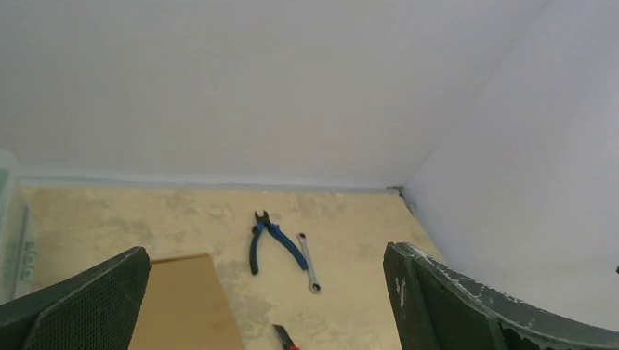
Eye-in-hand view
Less than 15 inches between the lens and the surface at (98, 163)?
A: No
B: Yes
A
Which is nearer in depth, the surface at (472, 91) or the surface at (58, 205)?
A: the surface at (58, 205)
B: the surface at (472, 91)
A
Work out which of the surface at (443, 137) and the surface at (133, 131) is closer to the camera.
A: the surface at (443, 137)
B: the surface at (133, 131)
B
Would you say the surface at (495, 174) sits under 80 inches away from the camera?
A: Yes
B: No
A
What distance is the surface at (440, 194) from the camera at?
A: 41 inches
B: 66 inches
A
Distance between the surface at (443, 137) and the surface at (98, 163) please
A: 116 inches
B: 32 inches
C: 61 inches
B
